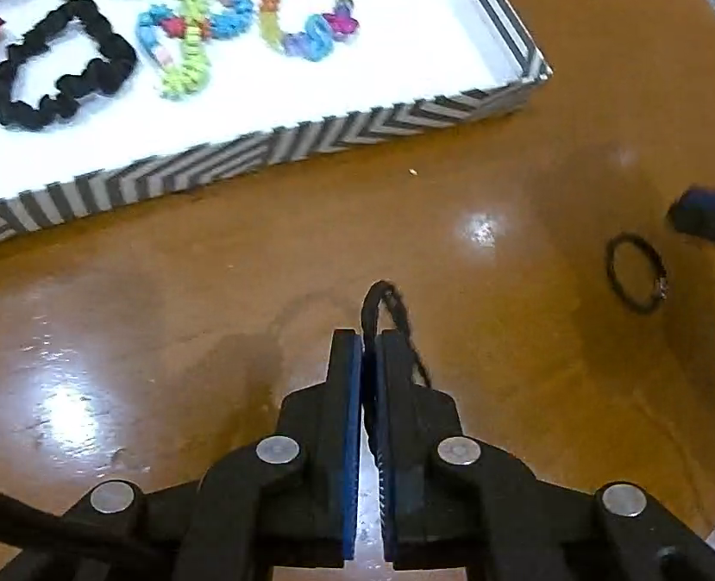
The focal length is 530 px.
- Give the depth of point [475, 368] relative to the camera. [cm]
- 21.9 cm
- Looking at this photo, what's the depth of point [200, 301], in cm?
- 19.4 cm
- Which one is more distant from the lens: point [711, 479] or point [188, 225]?
- point [711, 479]
- depth of point [526, 453]
[cm]
- 21.5 cm
